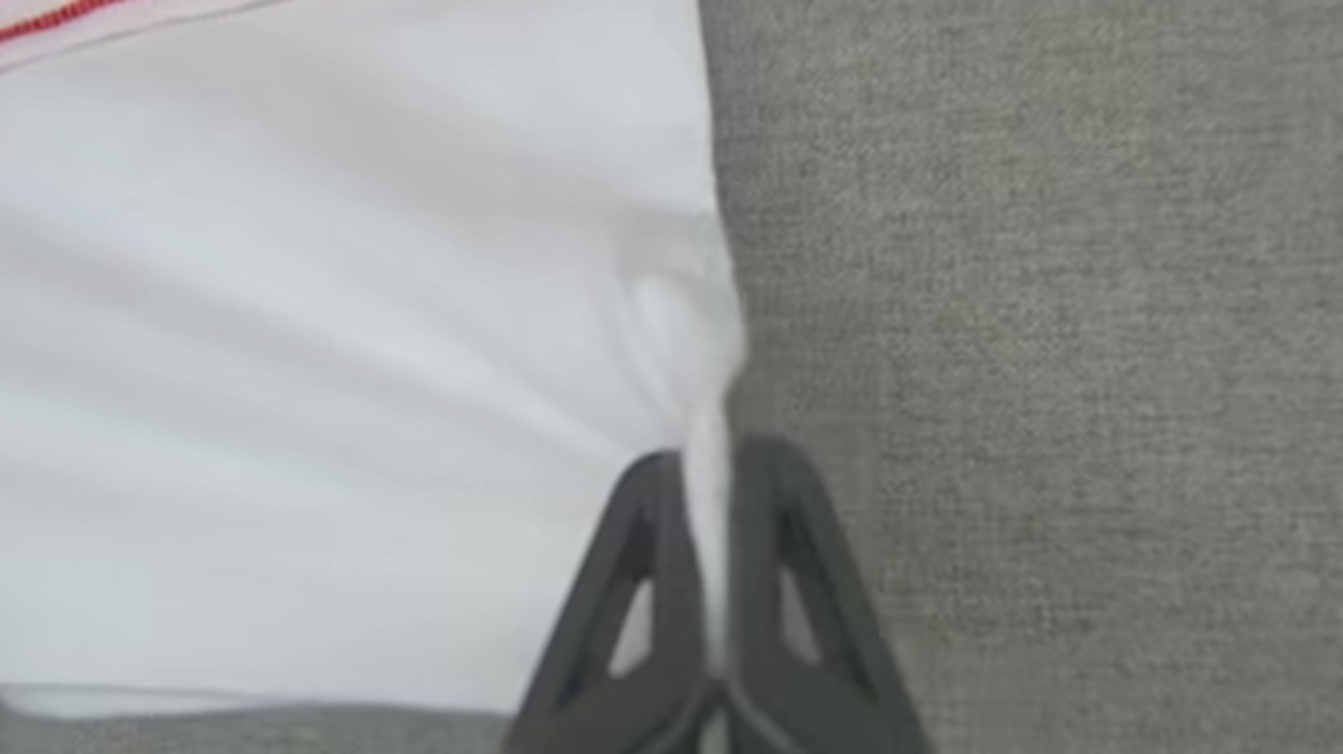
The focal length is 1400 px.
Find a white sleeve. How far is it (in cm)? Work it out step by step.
Position in the image: (246, 362)
Edges: (103, 41), (262, 708)
Apparent span = sqrt((262 - 103)^2 + (708 - 41)^2) = 686 px
Real span: about 7.7 cm
Distance from the camera = focal length * real span / apparent span = 1400 * 7.7 / 686 = 15.7 cm
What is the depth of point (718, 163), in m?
0.158
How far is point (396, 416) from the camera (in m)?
0.144
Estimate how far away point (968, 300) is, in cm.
15.0
